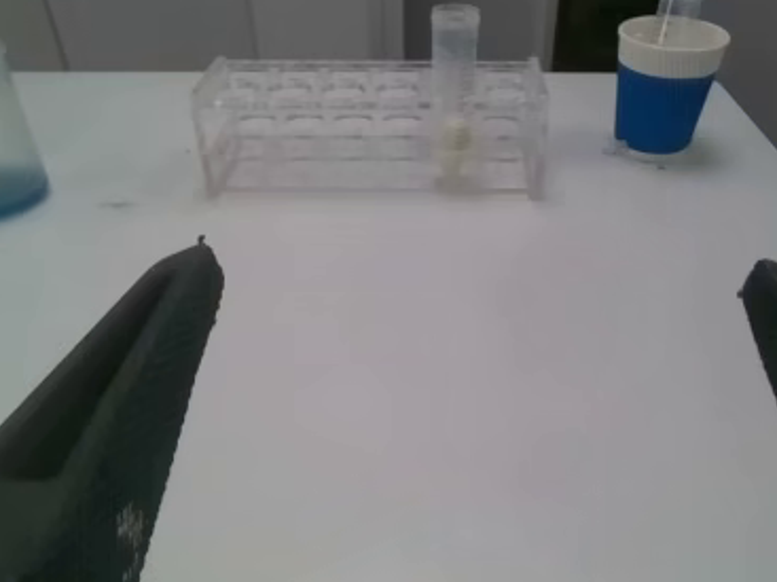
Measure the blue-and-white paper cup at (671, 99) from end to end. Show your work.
Physical size ≈ 9.7 cm
Opposite edges: (669, 152), (675, 17)
Apparent size = sqrt((675 - 669)^2 + (152 - 17)^2) = 135 px
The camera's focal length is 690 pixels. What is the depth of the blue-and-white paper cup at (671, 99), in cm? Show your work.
Distance from the camera = focal length * physical size / apparent size = 690 * 9.7 / 135 = 49.6 cm
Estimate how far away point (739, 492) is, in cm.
29.3
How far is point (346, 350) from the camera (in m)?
0.363
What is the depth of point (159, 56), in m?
1.382
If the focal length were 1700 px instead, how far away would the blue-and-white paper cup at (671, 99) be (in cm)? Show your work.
Distance from the camera = focal length * physical size / apparent size = 1700 * 9.7 / 135 = 122.1 cm
